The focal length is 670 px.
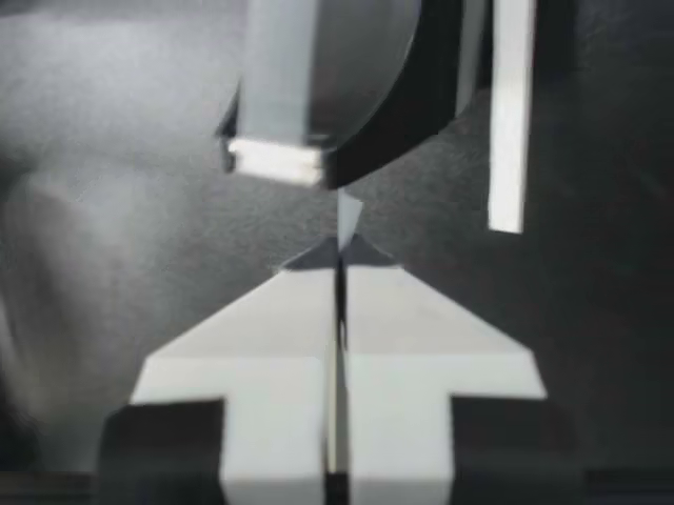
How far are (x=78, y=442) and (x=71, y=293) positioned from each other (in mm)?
116

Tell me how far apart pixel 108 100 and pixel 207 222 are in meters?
0.068

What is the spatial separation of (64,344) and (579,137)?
0.320 meters

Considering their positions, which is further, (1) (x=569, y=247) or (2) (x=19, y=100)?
(2) (x=19, y=100)

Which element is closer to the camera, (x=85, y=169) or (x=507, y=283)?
(x=507, y=283)

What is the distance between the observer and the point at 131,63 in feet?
0.858

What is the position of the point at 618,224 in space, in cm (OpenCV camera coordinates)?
(7.2, -1.0, 17.0)

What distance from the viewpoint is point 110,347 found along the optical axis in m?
0.358

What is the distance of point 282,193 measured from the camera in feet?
0.778

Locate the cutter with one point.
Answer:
(275, 158)

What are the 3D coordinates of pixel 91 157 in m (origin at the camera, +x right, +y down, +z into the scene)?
(-0.110, -0.048, 0.304)

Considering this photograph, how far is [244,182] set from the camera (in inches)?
9.75

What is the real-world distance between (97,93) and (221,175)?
0.074 metres

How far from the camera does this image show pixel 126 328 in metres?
0.340

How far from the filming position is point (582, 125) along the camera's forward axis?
0.166 meters

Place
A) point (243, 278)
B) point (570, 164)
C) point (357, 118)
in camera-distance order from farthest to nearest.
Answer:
point (243, 278)
point (570, 164)
point (357, 118)

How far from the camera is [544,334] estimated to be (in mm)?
196

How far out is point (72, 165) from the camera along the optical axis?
1.039 ft
